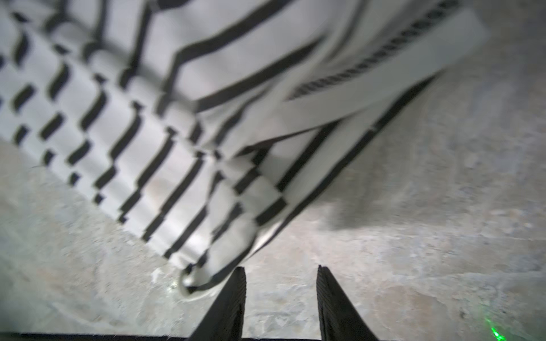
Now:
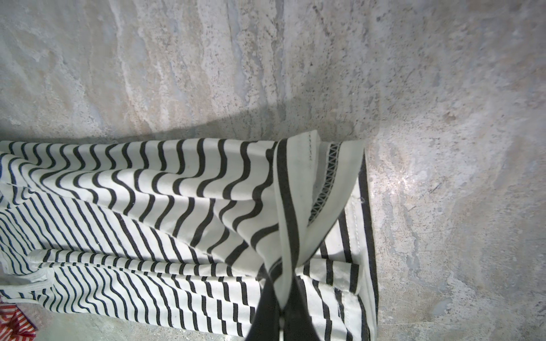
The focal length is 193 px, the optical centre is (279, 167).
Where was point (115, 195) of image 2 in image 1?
out of view
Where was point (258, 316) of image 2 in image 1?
on the gripper
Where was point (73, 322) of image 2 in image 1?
out of view
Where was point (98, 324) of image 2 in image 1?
out of view
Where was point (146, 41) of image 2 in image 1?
out of view
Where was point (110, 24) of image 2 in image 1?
out of view
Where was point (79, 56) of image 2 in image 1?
out of view
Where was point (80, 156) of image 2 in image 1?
out of view
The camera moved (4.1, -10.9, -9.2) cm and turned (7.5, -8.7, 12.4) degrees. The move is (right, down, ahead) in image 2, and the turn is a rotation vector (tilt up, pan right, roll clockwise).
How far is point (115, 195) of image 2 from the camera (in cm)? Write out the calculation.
In image 1: out of view, so can't triangulate
Estimated depth ~ 17.6 cm
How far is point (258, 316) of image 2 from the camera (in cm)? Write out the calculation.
In image 1: it moves with the camera, so can't triangulate
Estimated depth ~ 6.2 cm
